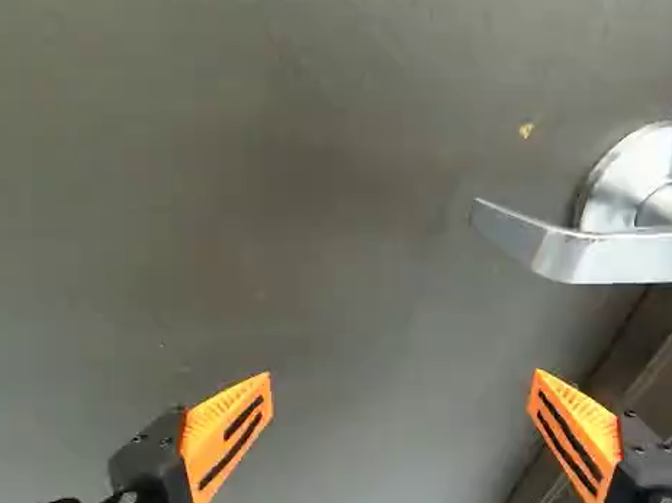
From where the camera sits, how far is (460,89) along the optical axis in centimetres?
16.6

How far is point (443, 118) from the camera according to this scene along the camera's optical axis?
0.171m

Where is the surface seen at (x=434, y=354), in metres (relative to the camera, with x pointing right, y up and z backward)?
(0.073, -0.077, -0.244)

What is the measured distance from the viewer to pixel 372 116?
16.9 cm

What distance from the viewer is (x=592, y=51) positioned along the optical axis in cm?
16.1

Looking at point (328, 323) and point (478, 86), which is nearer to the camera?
point (478, 86)

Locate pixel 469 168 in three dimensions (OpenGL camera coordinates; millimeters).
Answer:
(70, 43, -182)

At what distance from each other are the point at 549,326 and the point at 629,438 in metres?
0.159

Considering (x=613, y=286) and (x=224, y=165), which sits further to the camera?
(x=613, y=286)

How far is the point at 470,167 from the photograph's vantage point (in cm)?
18.2

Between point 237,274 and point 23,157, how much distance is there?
0.310 feet

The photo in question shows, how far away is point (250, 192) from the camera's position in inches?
7.12

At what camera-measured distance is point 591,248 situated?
0.129m

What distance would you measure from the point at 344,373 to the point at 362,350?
0.025m

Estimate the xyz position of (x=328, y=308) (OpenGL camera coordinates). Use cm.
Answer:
(-0.4, -3.6, -21.6)

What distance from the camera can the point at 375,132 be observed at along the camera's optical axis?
0.172 meters

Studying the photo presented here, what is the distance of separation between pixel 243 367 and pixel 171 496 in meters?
0.121

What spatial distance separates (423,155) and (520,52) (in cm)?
6.1

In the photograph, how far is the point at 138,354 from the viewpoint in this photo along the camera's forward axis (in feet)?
0.713

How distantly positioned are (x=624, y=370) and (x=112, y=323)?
1.237 ft
